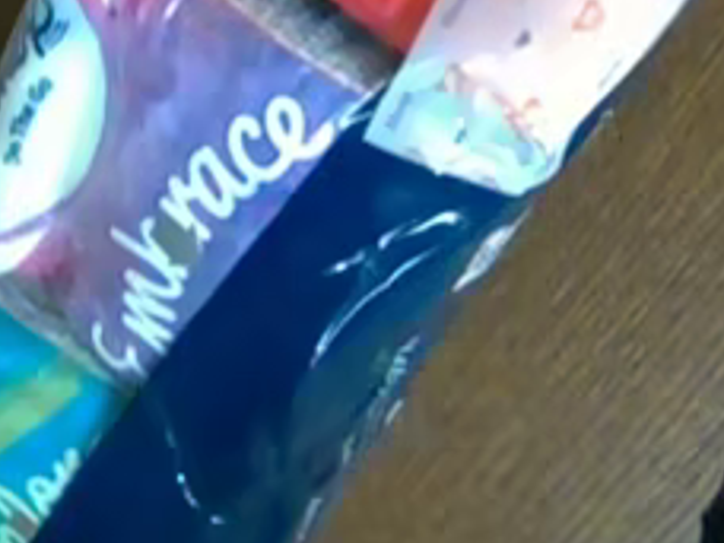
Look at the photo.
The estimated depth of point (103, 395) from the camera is 5 inches.
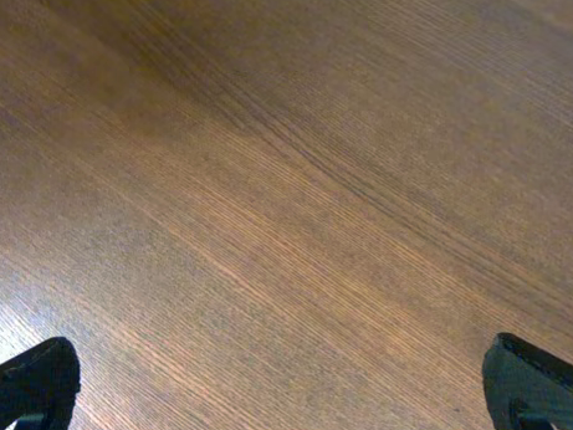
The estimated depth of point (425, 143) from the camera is 13 inches.
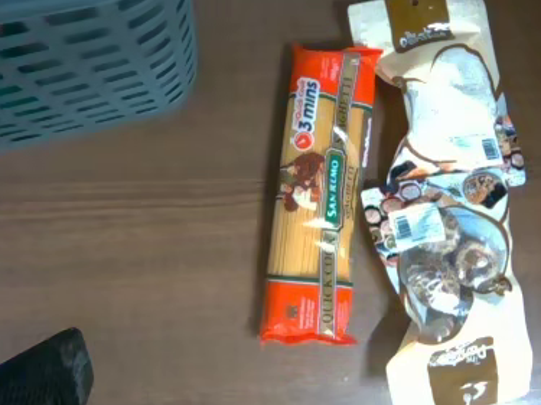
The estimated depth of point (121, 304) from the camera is 18 inches.
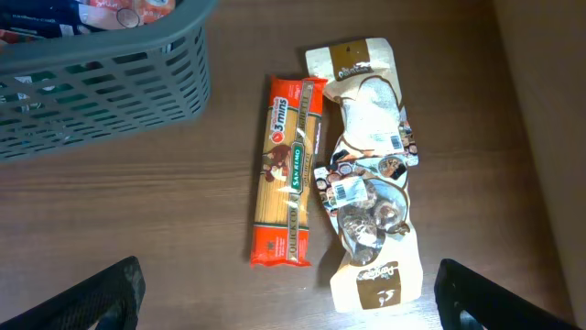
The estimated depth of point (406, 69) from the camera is 22 inches.
